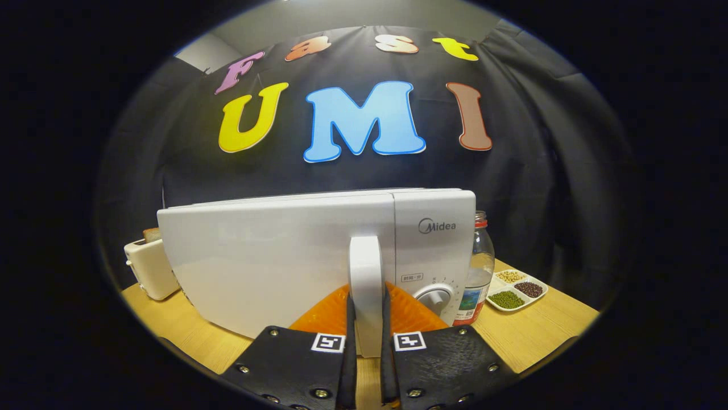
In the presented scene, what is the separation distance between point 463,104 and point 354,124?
373 mm

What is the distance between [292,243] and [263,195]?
1.544 feet

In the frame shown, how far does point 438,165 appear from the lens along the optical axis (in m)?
0.49

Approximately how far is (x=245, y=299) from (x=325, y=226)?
0.14 m

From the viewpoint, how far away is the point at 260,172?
1.655 ft

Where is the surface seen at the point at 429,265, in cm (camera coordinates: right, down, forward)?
(5.0, 5.0, 14.4)

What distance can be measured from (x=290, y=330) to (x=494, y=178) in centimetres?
64.4

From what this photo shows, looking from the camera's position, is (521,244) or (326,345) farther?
(521,244)

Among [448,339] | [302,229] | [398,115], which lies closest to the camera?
[448,339]

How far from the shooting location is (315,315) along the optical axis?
96 millimetres

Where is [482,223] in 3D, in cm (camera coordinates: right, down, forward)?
(13.2, 1.5, 18.9)

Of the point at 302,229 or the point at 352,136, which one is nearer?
the point at 302,229

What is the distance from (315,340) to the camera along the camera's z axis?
2.56 inches

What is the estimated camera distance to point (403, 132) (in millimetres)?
469

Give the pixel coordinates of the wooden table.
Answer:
[529,336]

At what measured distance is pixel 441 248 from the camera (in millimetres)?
141

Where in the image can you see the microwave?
[267, 262]

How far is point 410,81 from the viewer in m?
0.45

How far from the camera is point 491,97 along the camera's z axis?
449mm
